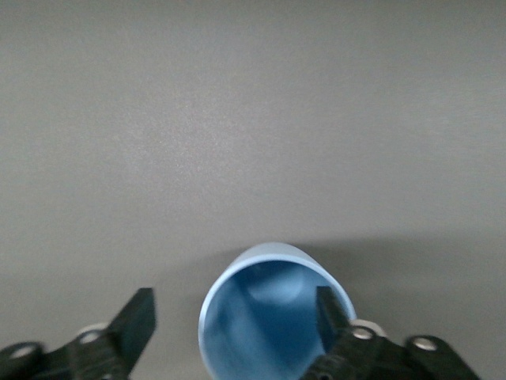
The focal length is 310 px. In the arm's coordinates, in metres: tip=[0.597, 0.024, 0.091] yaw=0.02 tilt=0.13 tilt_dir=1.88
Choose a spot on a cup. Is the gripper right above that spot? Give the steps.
Cup: at (257, 321)
Where the gripper would land: (244, 281)
Error right in the picture ≈ 0.011 m
Error up in the picture ≈ -0.020 m
Picture right, in the arm's axes = (cos(yaw), sin(yaw)) = (cos(0.02), sin(0.02)) = (1.000, 0.020)
Picture up, in the arm's axes = (-sin(yaw), cos(yaw)) = (-0.020, 1.000)
Move = error right * picture right + error up * picture up = 0.011 * (1.000, 0.020) + (-0.020) * (-0.020, 1.000) = (0.011, -0.020) m
Goal = tip + move = (0.597, 0.024) + (0.011, -0.020) = (0.608, 0.004) m
Distance to move = sqrt(0.011^2 + (-0.020)^2) = 0.023 m
Lined up (within 0.02 m)? 0.023 >= 0.02, so no
